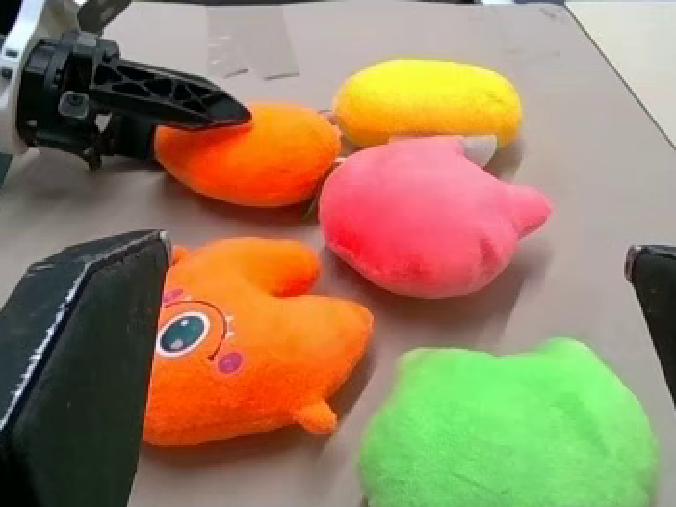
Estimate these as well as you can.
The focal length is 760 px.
Measured point to point, point (x=91, y=26) and the toy located at (x=251, y=155) are 11 cm apart.
Between point (x=415, y=305) and point (x=470, y=39), the more distant from the lens is point (x=470, y=39).
The distance of point (x=415, y=305) from point (x=499, y=214) is about 6 cm.
Looking at point (x=106, y=502) and point (x=499, y=214), the camera sits closer to point (x=106, y=502).
